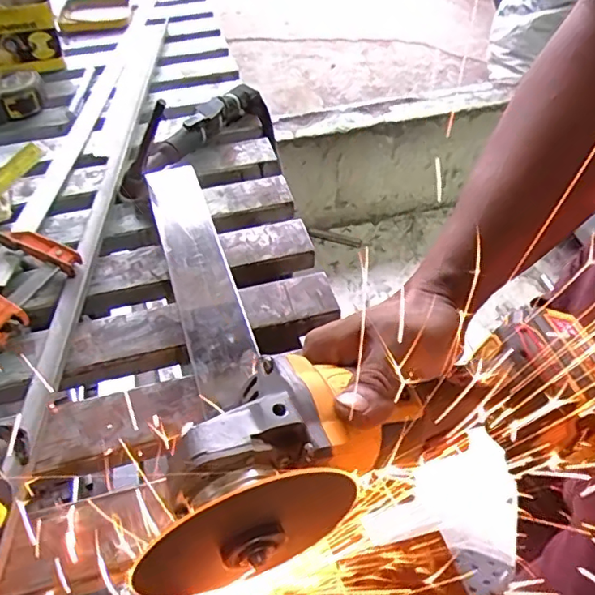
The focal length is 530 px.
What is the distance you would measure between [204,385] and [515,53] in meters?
1.70

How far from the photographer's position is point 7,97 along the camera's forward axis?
66.9 centimetres

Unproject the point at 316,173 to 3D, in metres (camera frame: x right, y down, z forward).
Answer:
(0.058, -0.378, 1.615)

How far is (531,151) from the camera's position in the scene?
34.5cm

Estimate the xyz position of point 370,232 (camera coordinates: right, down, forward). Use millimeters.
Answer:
(244, -218, 1775)

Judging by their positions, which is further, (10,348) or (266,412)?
(10,348)

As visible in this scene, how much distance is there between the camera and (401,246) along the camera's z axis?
5.659 ft

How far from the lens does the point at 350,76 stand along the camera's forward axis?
1.91 metres

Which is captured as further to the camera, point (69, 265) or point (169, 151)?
point (169, 151)

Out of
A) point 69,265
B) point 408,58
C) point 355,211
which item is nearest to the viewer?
point 69,265

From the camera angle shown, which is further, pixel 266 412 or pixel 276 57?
pixel 276 57

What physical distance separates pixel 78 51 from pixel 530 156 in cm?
72.6

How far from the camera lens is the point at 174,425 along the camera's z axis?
1.253 feet

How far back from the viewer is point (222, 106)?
60.5 centimetres

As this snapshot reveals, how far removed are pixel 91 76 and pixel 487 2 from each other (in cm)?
198.7

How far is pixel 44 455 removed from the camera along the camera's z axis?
0.37 metres

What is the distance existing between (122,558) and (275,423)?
152 mm

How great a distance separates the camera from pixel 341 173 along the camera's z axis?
5.341 ft

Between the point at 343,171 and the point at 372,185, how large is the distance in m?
0.12

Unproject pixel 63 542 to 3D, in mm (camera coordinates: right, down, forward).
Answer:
(-144, 151, 334)

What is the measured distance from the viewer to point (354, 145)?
61.56 inches

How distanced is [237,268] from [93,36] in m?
0.57

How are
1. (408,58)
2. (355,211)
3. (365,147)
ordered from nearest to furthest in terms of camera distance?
(365,147) < (355,211) < (408,58)
